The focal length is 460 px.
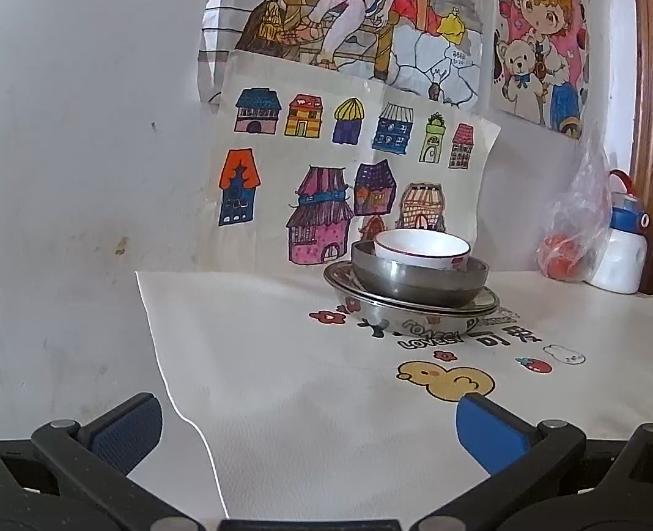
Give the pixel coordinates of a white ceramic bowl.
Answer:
(421,248)

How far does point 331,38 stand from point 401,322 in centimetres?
31.4

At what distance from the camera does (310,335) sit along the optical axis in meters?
0.348

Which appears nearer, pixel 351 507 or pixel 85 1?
pixel 351 507

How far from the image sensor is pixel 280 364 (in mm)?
294

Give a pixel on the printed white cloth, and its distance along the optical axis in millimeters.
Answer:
[610, 374], 331 millimeters

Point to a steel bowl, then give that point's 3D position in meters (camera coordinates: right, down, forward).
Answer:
(417, 285), at (0.073, 0.016, 0.362)

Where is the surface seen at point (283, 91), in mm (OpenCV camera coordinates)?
(-44, -182, 453)

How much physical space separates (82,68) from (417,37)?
1.255 feet

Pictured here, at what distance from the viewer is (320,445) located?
0.211 m

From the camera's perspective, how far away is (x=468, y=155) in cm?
58.7

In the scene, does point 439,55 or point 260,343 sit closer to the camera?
point 260,343

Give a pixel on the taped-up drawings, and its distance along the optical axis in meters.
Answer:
(352, 171), 0.512 meters

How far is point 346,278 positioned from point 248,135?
0.585 feet

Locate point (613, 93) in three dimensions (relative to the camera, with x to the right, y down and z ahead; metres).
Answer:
(0.548, -0.333, 0.703)

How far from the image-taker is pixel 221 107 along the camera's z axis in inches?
16.87

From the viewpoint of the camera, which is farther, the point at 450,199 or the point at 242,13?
the point at 450,199

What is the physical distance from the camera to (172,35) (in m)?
0.386

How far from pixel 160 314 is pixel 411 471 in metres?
0.234

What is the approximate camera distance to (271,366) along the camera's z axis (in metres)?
0.290

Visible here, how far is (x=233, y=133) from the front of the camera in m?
0.441
